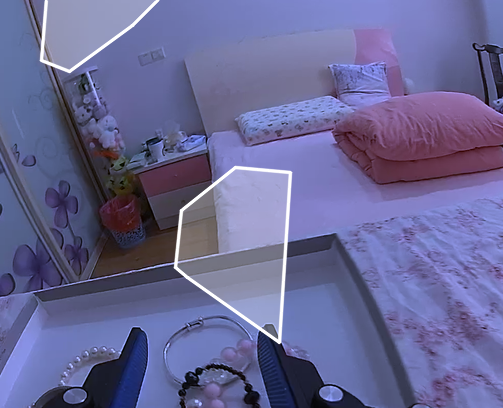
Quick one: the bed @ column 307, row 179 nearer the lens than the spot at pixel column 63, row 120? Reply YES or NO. YES
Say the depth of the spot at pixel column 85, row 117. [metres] That's 1.79 m.
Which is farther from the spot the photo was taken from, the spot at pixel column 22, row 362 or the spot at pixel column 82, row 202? The more distant is the spot at pixel column 82, row 202.
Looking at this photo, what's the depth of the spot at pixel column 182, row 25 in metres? Estimated at 1.85 m.
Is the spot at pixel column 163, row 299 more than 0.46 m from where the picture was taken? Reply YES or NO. NO
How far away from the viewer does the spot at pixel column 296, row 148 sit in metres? Close to 1.54 m.
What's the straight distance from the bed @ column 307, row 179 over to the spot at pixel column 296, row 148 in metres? That's roughly 0.36 m.
